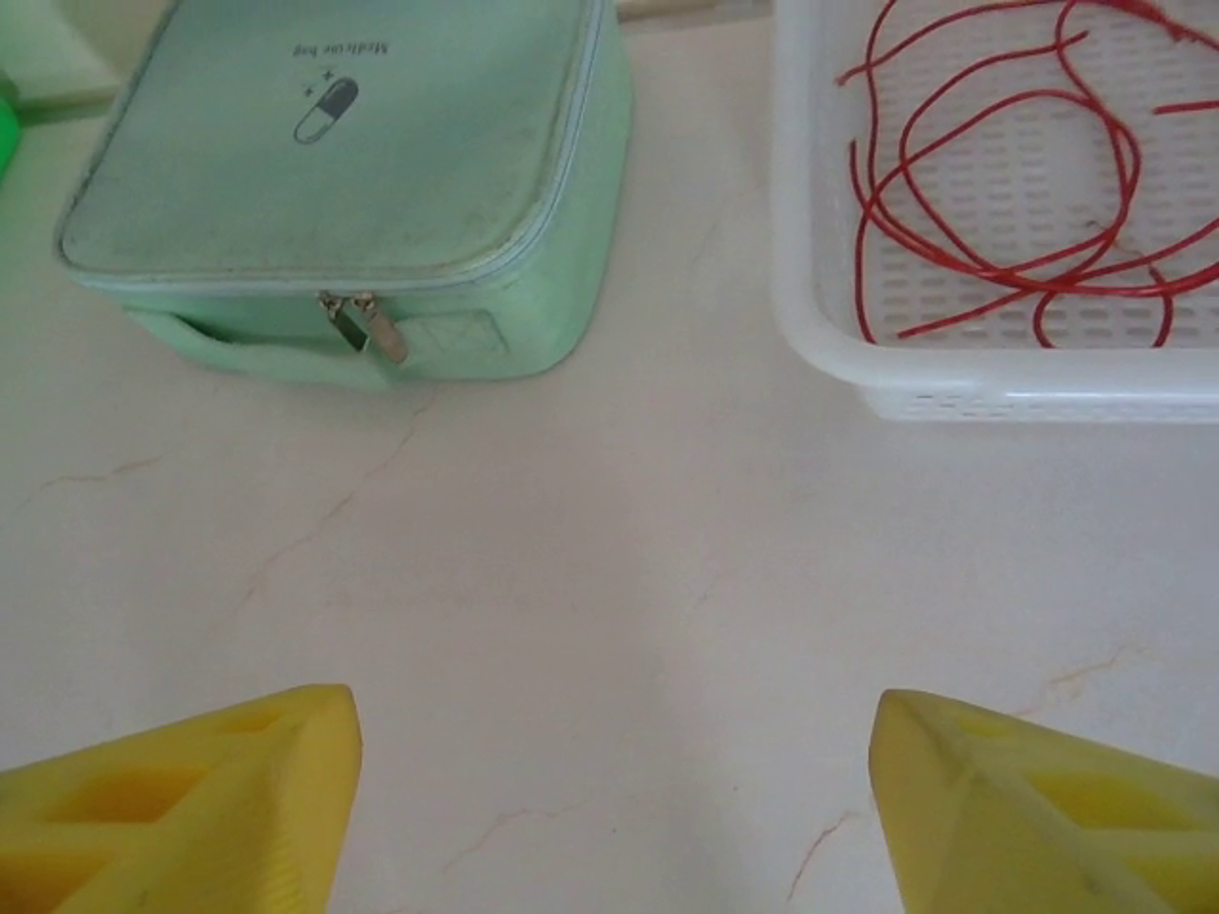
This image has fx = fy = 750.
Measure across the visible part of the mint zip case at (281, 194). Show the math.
True size ≈ 26.9 cm
Endpoints: (73, 194), (619, 194)
Apparent size = 619 - 73 = 546 px
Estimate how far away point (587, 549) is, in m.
0.327
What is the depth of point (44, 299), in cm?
47.4
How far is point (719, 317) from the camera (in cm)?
36.1
